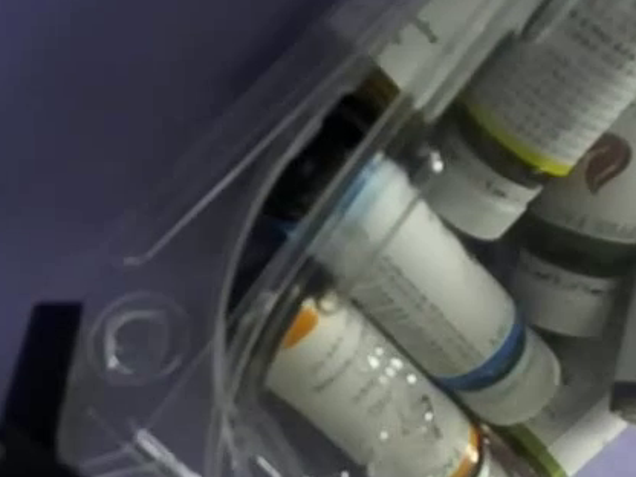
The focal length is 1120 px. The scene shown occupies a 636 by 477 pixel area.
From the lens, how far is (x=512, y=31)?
0.691ft

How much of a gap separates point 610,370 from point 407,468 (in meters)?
0.050

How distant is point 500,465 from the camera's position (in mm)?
251

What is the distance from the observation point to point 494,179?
220 mm

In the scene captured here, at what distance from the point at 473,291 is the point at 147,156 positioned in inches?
2.73

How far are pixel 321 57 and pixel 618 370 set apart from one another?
0.089 meters

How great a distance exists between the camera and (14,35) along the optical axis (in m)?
0.198

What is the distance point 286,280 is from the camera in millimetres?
213

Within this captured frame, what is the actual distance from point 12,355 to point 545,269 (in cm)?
11.1

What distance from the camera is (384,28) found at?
0.662 feet

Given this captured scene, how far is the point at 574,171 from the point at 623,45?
0.034m

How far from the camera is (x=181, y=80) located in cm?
21.4

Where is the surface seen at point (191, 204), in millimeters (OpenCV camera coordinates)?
(-24, -7, 211)

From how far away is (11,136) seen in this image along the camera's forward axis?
204 mm

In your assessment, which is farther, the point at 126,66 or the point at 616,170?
the point at 616,170

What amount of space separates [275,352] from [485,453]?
0.060m

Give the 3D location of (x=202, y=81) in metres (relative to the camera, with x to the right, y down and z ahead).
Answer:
(-0.023, -0.030, 0.216)

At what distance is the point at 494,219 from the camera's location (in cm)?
22.4

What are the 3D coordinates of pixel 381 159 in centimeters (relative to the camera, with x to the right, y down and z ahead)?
(1.1, -1.5, 21.0)
